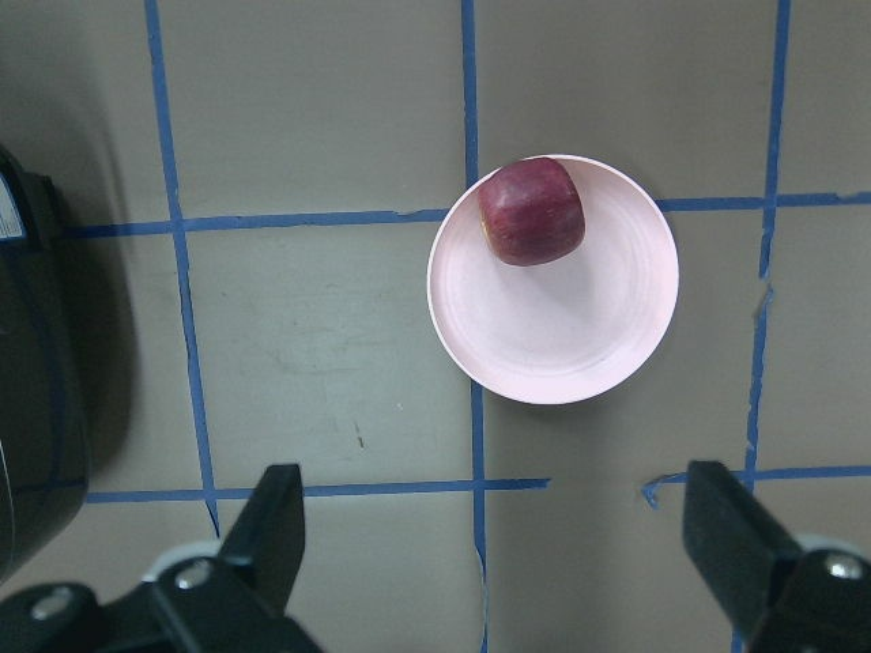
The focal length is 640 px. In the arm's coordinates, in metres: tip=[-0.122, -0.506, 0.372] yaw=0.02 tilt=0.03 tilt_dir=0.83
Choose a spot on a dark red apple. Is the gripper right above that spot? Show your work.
Dark red apple: pixel (531, 203)
Where the gripper would land: (462, 288)
Offset right in the picture: about 0.046 m
Offset up in the picture: about 0.067 m
Picture right, in the arm's axes = (cos(yaw), sin(yaw)) = (cos(0.02), sin(0.02)) = (1.000, 0.020)
Picture up, in the arm's axes = (-sin(yaw), cos(yaw)) = (-0.020, 1.000)
Move = offset right * picture right + offset up * picture up = 0.046 * (1.000, 0.020) + 0.067 * (-0.020, 1.000) = (0.045, 0.068) m
New position = tip + move = (-0.122, -0.506) + (0.045, 0.068) = (-0.077, -0.438) m
Length of the move = sqrt(0.045^2 + 0.068^2) = 0.082 m
Lined up (within 0.02 m)? 0.082 >= 0.02, so no
